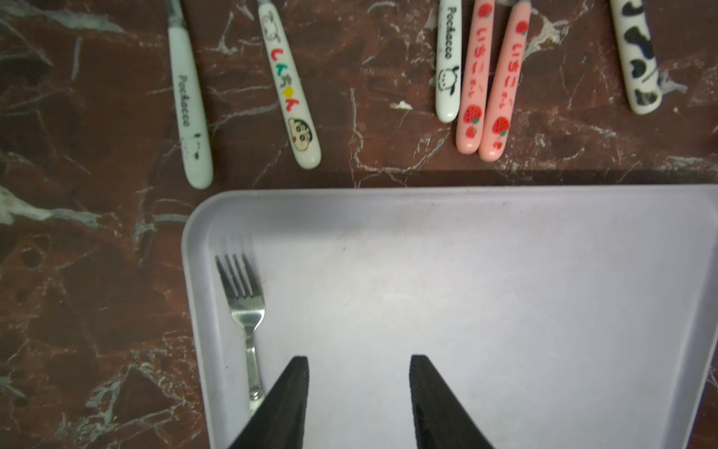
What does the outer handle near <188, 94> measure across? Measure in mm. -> 14 millimetres
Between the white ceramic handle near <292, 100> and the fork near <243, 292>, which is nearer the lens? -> the white ceramic handle
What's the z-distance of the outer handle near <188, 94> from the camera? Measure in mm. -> 136 millimetres
